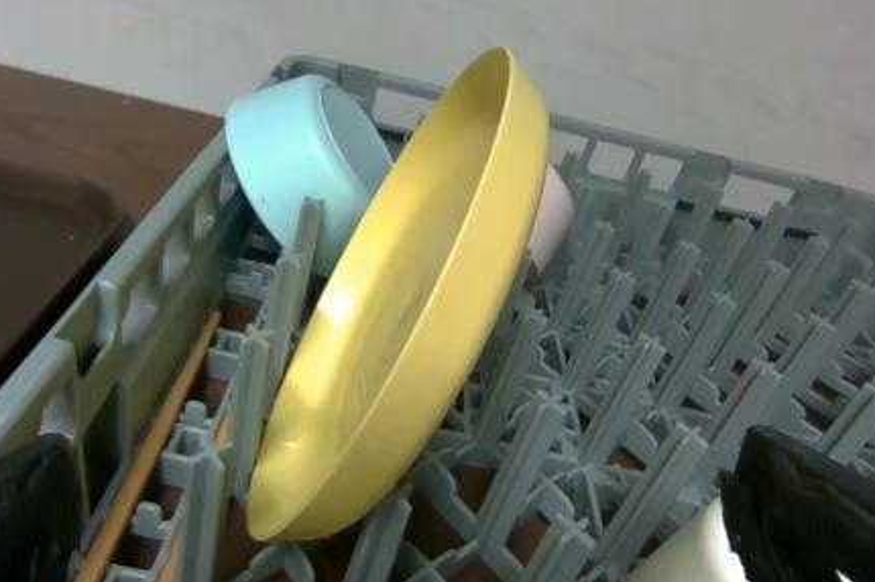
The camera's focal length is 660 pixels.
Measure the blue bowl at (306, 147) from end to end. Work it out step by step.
True size ≈ 8.9 cm
Endpoints: (262, 90), (354, 227)
Size in pixels = √((354 - 262)² + (227 - 90)²) = 165 px
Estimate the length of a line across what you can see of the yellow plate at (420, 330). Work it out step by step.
True size ≈ 14.3 cm
Endpoints: (293, 538), (525, 74)
Size in pixels = √((525 - 293)² + (538 - 74)²) = 519 px
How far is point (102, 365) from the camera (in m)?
0.227
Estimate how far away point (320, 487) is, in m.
0.162
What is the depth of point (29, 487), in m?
0.087
